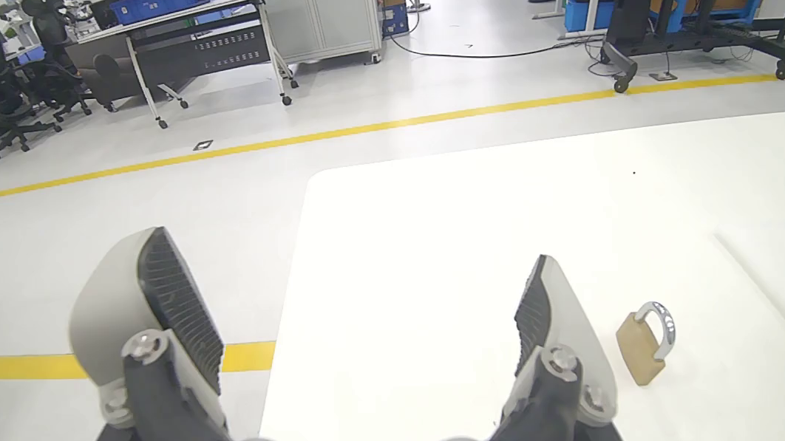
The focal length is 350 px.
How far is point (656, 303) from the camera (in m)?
0.243
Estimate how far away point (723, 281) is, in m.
0.298
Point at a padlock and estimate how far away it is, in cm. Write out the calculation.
Pixel: (639, 349)
Endpoints: (634, 312), (662, 368)
Size in the image = √((662 − 634)² + (368 − 312)²) = 63 px
Physical size ≈ 4.3 cm
Depth = focal length × physical size / size in the image = 350 × 4.3 / 63 = 23.9 cm
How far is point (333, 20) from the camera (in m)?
2.870
